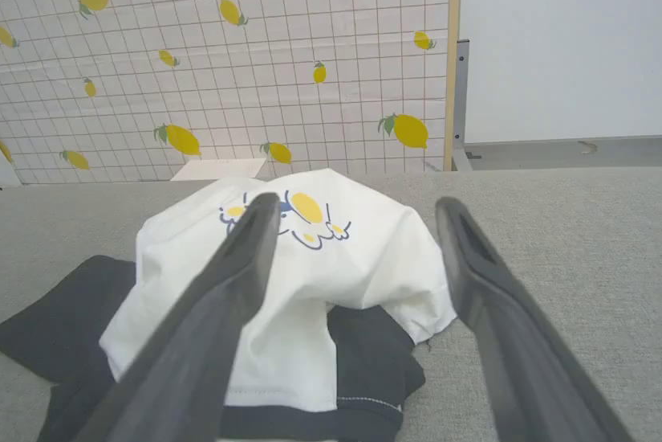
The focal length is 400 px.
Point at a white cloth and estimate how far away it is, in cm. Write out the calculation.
Position in the image: (357, 254)
Edge pixels: (271, 404), (288, 176)
Size in pixels = √((288 - 271)² + (404 - 176)²) = 229 px
Actual size ≈ 12.3 cm
Depth = focal length × actual size / size in pixels = 400 × 12.3 / 229 = 21.5 cm
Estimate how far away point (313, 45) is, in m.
0.88
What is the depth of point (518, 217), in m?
0.36
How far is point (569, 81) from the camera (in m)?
1.02
